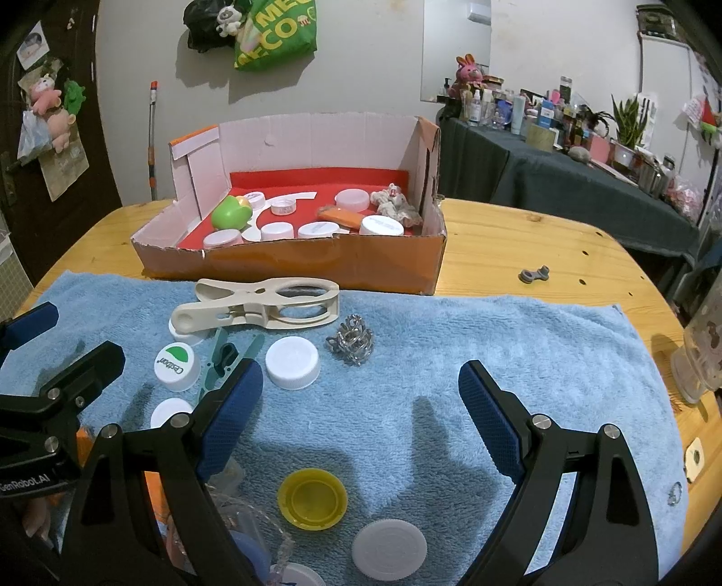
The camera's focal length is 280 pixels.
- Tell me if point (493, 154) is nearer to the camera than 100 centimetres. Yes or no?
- Yes
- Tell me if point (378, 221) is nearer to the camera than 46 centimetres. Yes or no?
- Yes
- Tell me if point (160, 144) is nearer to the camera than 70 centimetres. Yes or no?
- No
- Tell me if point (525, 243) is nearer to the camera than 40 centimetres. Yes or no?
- Yes
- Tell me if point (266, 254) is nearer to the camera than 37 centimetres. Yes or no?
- Yes
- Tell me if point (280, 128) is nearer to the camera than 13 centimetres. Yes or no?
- No
